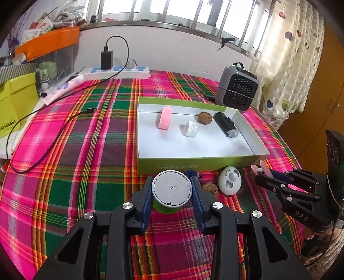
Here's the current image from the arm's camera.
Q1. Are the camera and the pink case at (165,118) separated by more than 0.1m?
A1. Yes.

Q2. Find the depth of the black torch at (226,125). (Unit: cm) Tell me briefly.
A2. From where the picture was taken, the black torch at (226,125) is about 26.5cm away.

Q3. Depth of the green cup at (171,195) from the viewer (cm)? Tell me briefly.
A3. Along the camera's viewing axis, the green cup at (171,195) is 10.0cm out.

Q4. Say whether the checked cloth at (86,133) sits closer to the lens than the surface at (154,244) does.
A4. No.

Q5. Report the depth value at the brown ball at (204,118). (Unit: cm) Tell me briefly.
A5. Relative to the camera, the brown ball at (204,118) sits at a depth of 25.9cm.

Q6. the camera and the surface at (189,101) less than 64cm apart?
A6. Yes.

